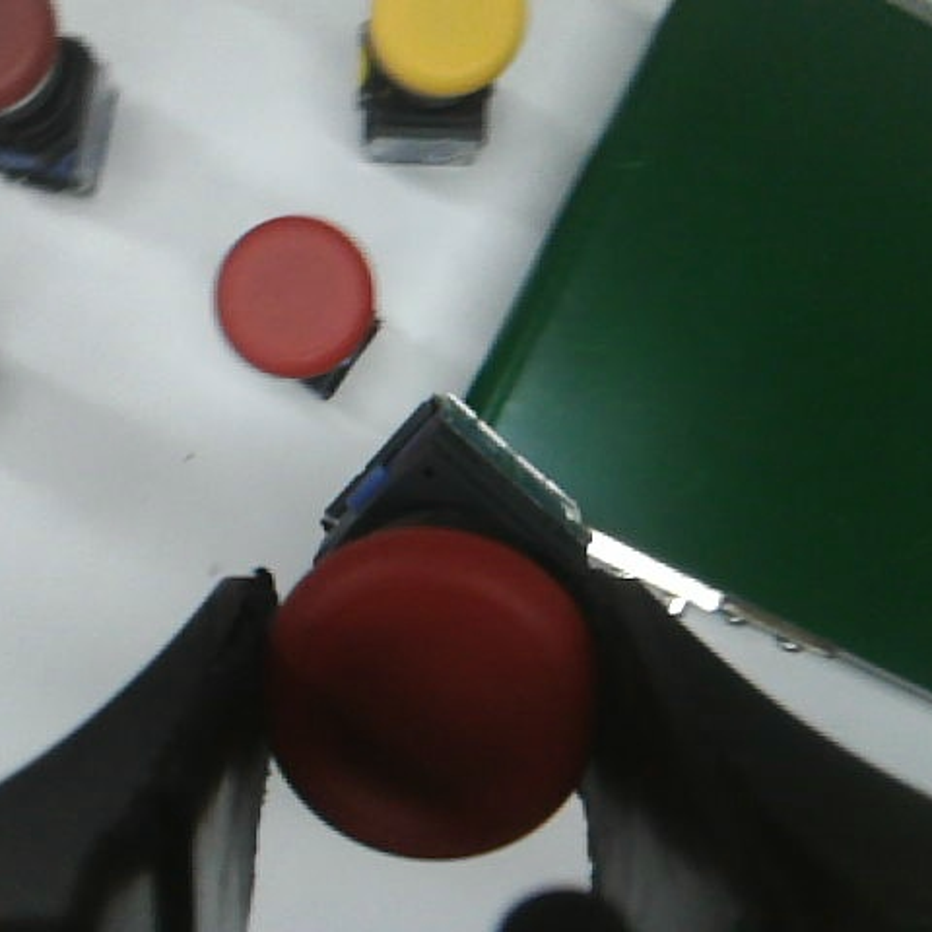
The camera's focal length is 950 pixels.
Jaw opening for the red button located at <296, 311>?

0.037 meters

Give the depth of the yellow button located at <439, 47> relative to the camera.

0.228 meters

I want to know how far the red button located at <296, 311> is from the camera.

0.225 meters

